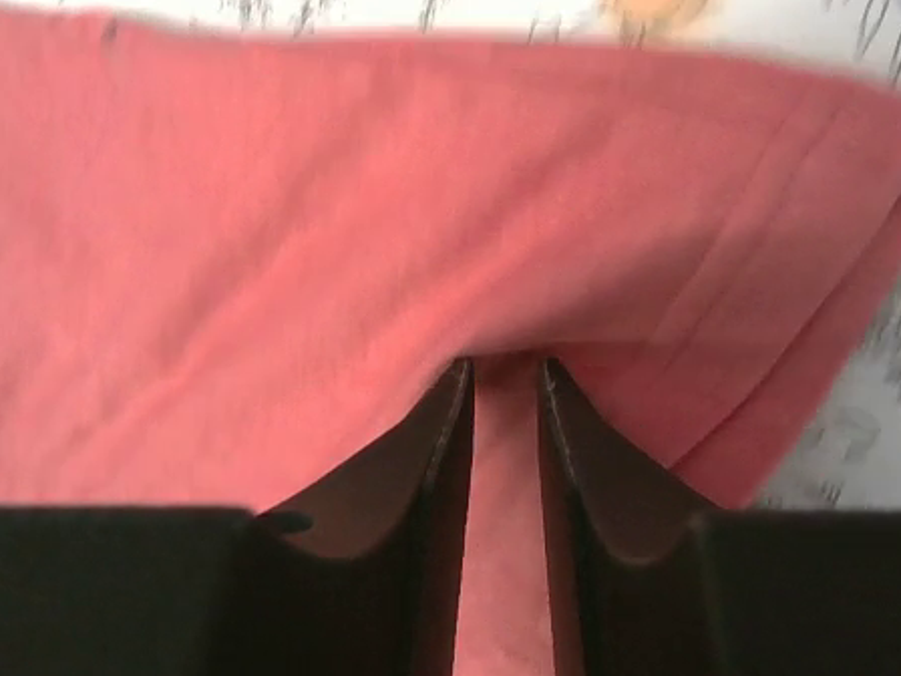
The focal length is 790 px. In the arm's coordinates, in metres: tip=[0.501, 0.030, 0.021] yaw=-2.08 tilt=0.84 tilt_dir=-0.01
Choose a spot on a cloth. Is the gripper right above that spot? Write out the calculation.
Cloth: at (192, 258)
Going straight down, the gripper lands at: (523, 368)
Error right in the image ≈ -0.092 m
Error up in the image ≈ 0.016 m
Image right, in the arm's axes = (cos(yaw), sin(yaw)) = (cos(-2.08), sin(-2.08)) = (-0.487, -0.873)
Image up, in the arm's axes = (-sin(yaw), cos(yaw)) = (0.873, -0.487)
Move = error right × image right + error up × image up = -0.092 × (-0.487, -0.873) + 0.016 × (0.873, -0.487) = (0.059, 0.073) m
Target = tip + move = (0.501, 0.030) + (0.059, 0.073) = (0.560, 0.103) m
Distance to move = √(0.059² + 0.073²) = 0.094 m
Lined up (within 0.02 m)? 0.094 ≥ 0.02, so no
